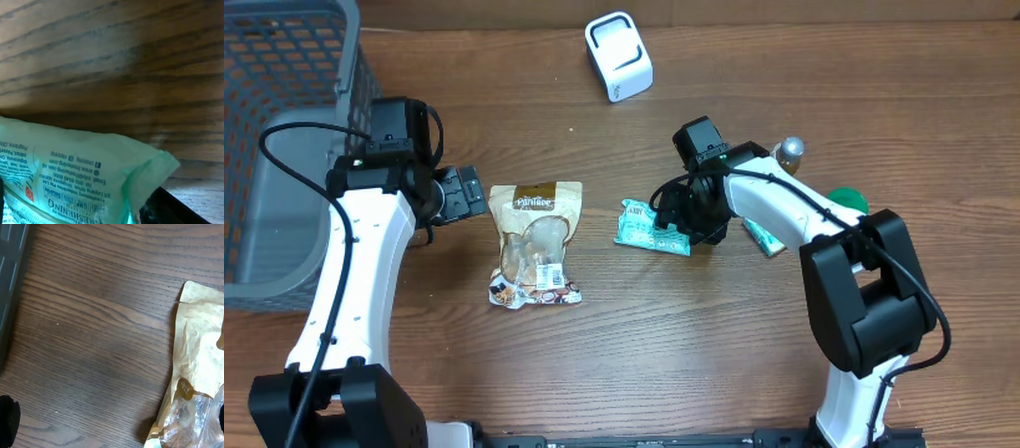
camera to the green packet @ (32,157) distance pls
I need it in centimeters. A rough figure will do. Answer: 8 cm
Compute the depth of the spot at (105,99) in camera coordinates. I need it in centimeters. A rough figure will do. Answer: 8 cm
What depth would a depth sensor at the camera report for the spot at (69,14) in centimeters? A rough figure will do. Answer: 7 cm
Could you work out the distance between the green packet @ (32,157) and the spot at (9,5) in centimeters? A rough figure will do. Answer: 6 cm
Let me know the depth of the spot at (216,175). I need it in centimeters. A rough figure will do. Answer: 9 cm
